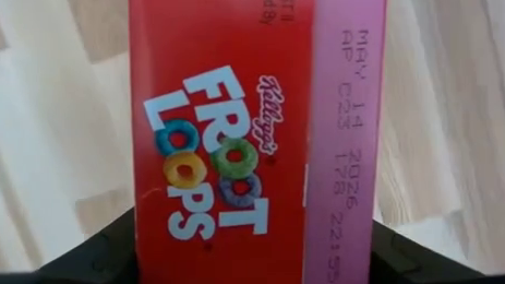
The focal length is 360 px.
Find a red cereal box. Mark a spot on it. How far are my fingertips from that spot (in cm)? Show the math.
Where the fingertips would meet: pixel (236, 205), depth ≈ 10.9 cm
Red cereal box: pixel (237, 272), depth ≈ 6.6 cm
Ahead = object depth − fingertip depth = 6.6 − 10.9 = -4.3 cm
Right of the fingertips ≈ -0.4 cm
Down from the fingertips ≈ 0.5 cm
Total distance = √(ahead² + right² + down²) = √((-4.3)² + (-0.4)² + 0.5²) = 4.3 cm
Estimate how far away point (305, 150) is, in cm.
6.2
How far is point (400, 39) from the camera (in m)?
0.189
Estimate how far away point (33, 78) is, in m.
0.211
